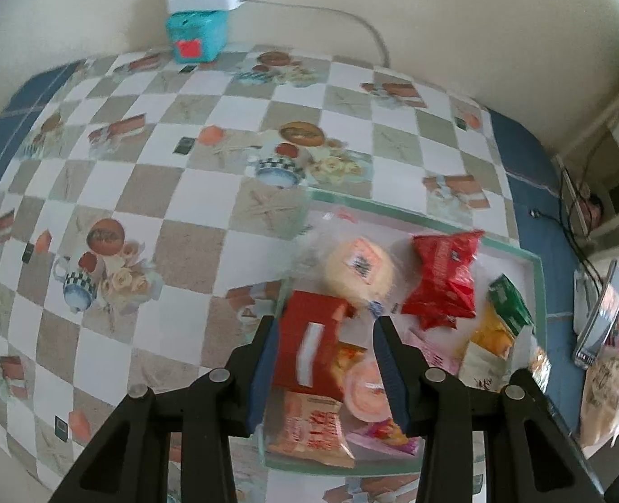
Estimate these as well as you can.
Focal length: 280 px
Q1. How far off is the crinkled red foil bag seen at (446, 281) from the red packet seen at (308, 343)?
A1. 11.9 centimetres

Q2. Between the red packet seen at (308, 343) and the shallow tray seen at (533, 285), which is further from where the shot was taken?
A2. The shallow tray

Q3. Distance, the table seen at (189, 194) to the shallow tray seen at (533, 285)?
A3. 41.0 centimetres

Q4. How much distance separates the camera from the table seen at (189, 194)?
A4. 25.6 centimetres

